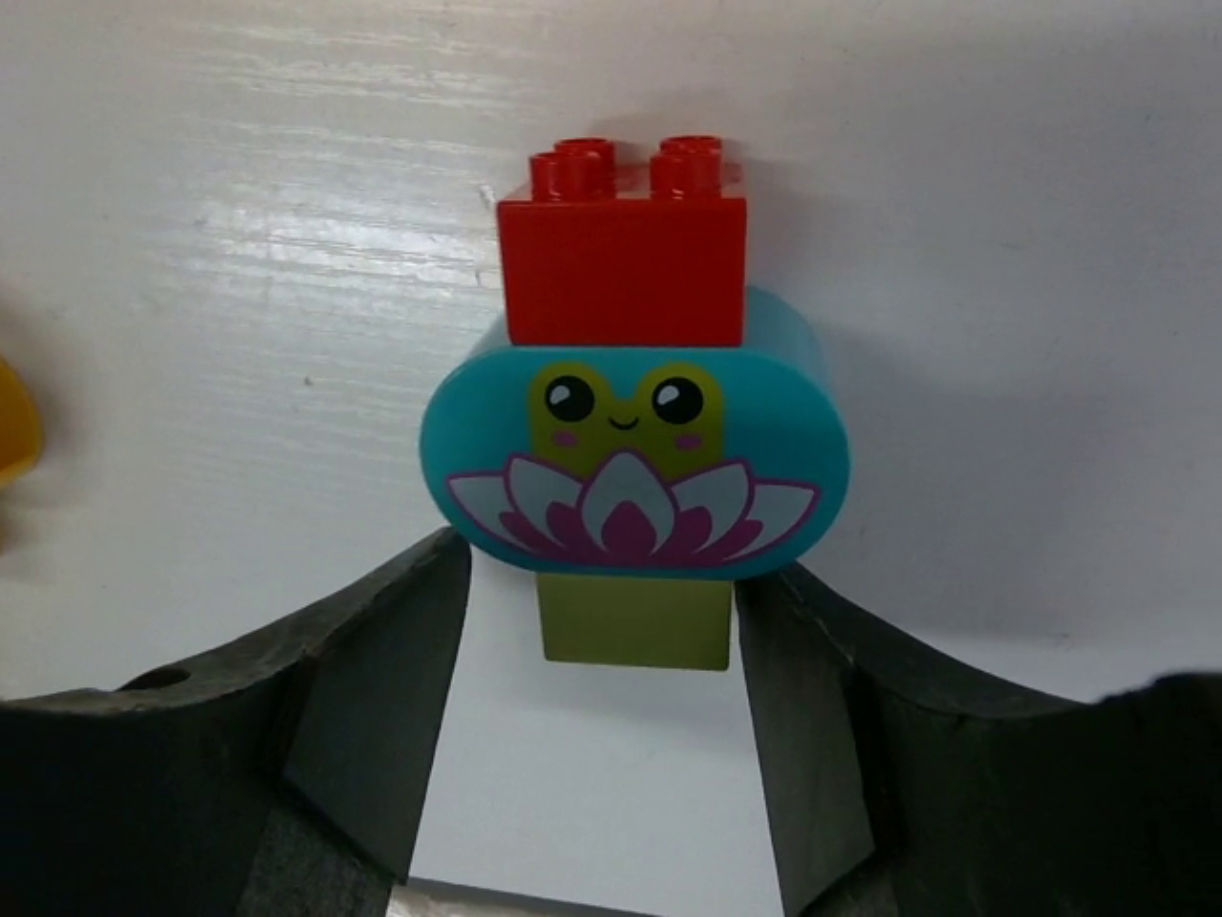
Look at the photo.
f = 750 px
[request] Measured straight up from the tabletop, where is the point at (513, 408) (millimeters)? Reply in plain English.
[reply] Its height is 36 millimetres.
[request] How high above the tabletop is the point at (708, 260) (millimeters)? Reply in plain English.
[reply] It's 33 millimetres up.
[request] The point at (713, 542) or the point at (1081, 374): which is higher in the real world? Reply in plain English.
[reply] It's the point at (713, 542).
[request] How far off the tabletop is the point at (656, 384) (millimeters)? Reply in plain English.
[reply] Its height is 35 millimetres.
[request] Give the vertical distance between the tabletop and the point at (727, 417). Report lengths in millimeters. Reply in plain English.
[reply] Its height is 36 millimetres.
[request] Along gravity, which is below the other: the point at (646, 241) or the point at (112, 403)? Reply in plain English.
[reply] The point at (112, 403) is lower.
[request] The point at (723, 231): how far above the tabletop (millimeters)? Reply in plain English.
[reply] Its height is 32 millimetres.
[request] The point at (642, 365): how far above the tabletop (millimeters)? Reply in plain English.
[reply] Its height is 35 millimetres.
